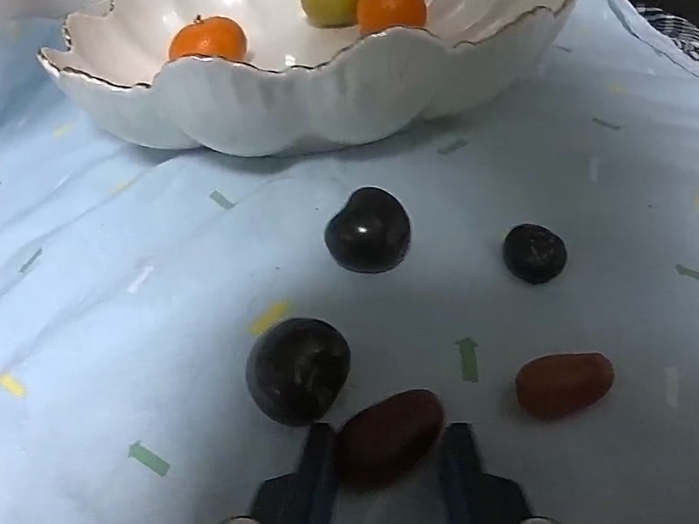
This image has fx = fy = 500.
How much jaw opening does the red-brown oval fruit located at [565, 383] require in cm? Use a full sentence.
The physical width of the red-brown oval fruit located at [565, 383] comes out to 1.8 centimetres.
Tell which is farther away: the white scalloped bowl located at [266, 102] or the red-brown oval fruit located at [565, 383]. Use a full sentence.
Seen from the camera, of the white scalloped bowl located at [266, 102] and the red-brown oval fruit located at [565, 383] the further one is the white scalloped bowl.
what is distance of the darker red oval fruit located at [391, 438] to the camera
Use cm. Use a full sentence.
The darker red oval fruit located at [391, 438] has a depth from the camera of 12.0 centimetres.
Taking depth into account, what's the distance between the red-brown oval fruit located at [565, 383] and the white scalloped bowl located at [266, 102] in cm? Use a full sentence.
A string stretched from the red-brown oval fruit located at [565, 383] to the white scalloped bowl located at [266, 102] would measure 12.9 centimetres.
